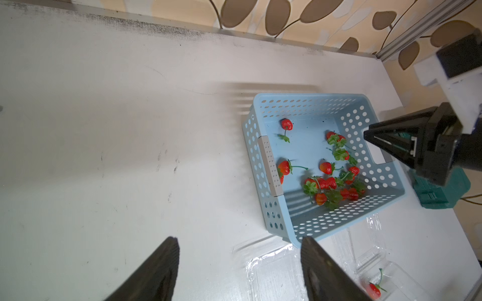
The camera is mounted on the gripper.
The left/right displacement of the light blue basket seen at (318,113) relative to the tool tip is 18.2 cm right.
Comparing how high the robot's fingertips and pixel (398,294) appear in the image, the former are higher.
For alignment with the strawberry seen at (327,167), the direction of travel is right.
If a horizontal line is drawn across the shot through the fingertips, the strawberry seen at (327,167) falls above it.
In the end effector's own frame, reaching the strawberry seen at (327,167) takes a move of 18.7 cm right, 10.9 cm down and 24.4 cm forward.
